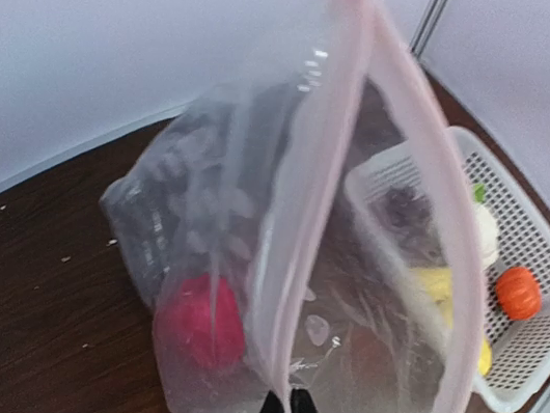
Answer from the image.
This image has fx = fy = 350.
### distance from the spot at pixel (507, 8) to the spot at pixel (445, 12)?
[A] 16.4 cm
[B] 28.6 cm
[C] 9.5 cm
[A]

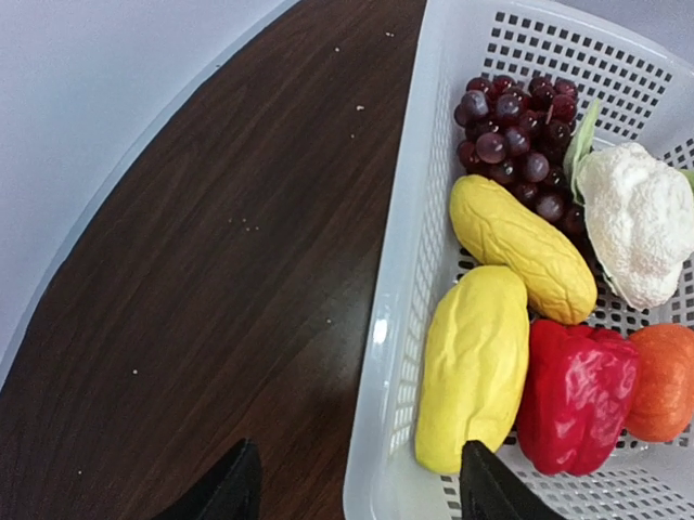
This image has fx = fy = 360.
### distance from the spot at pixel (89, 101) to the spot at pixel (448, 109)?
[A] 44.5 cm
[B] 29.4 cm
[B]

